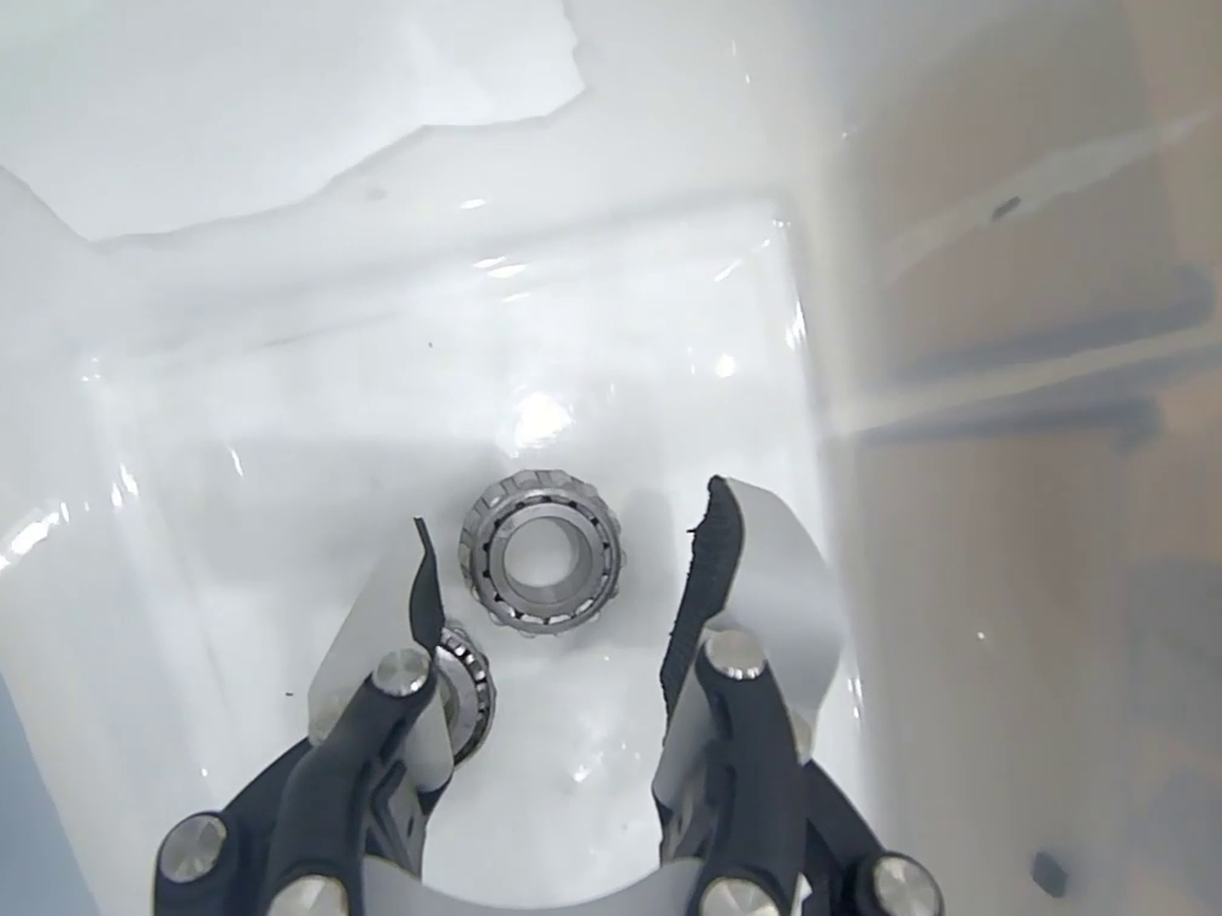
Query: Quick one: depth of the toothed metal bearing seen at (546, 596)? Answer in a sentence.
Result: The image puts the toothed metal bearing seen at (546, 596) at a depth of 0.134 meters.
Query: How wide is the toothed metal bearing seen at (546, 596), so I know how far to open the claw? Answer in a sentence.
Result: The estimated width of the toothed metal bearing seen at (546, 596) is 0.035 meters.
